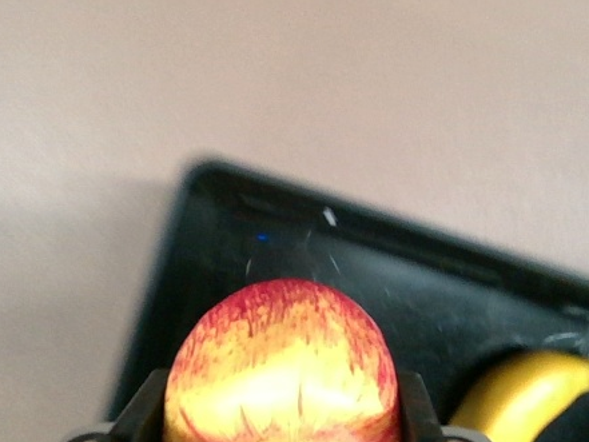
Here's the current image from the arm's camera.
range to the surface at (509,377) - 289 mm
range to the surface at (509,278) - 289 mm
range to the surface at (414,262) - 311 mm
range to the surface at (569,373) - 286 mm
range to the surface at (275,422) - 127 mm
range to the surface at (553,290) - 281 mm
